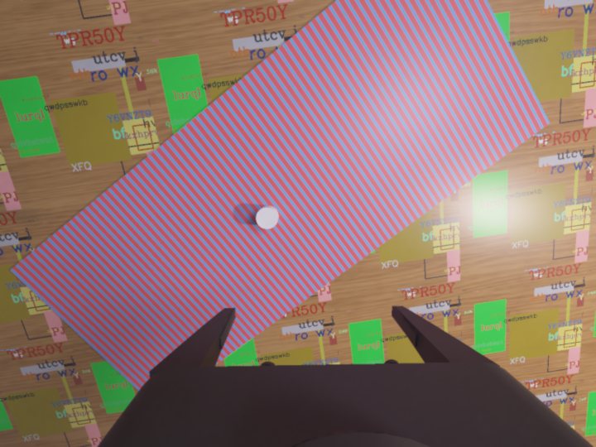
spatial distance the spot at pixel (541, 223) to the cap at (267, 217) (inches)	13.1
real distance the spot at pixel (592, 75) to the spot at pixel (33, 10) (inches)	23.1
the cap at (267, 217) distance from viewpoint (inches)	10.3
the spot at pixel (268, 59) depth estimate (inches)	10.0
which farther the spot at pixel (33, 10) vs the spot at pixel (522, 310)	spot at pixel (522, 310)
